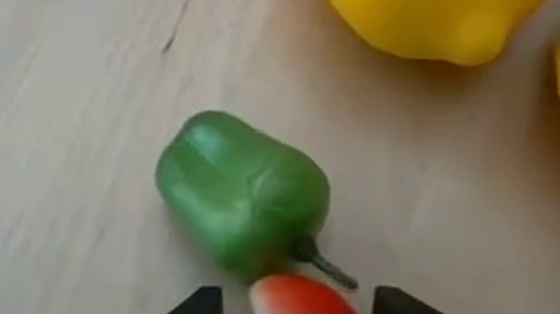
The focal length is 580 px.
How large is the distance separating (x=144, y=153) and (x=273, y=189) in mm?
37

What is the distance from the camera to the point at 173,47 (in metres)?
0.140

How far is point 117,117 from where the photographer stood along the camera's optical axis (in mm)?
132

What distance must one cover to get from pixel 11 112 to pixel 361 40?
0.085 m

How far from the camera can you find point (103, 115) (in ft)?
0.432

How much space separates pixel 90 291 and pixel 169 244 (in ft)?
0.063

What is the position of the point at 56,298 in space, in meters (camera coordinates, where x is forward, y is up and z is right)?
(0.116, -0.030, -0.047)

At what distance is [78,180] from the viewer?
0.125 metres

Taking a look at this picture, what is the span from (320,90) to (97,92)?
0.052 meters

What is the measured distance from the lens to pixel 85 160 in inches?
5.01

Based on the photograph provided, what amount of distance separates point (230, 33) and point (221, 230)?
0.187ft

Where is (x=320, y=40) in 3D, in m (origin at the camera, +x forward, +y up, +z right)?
(0.146, 0.028, 0.009)

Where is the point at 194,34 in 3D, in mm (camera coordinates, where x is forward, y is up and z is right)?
(142, 29, -21)

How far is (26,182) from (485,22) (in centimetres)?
10.0

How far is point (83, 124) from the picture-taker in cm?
13.0

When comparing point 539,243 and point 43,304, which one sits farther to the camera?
point 539,243

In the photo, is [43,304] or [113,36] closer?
[43,304]

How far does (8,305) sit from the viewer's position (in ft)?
0.373

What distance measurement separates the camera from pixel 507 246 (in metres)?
0.134

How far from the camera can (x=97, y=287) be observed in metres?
0.118

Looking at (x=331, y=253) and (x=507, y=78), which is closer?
(x=331, y=253)
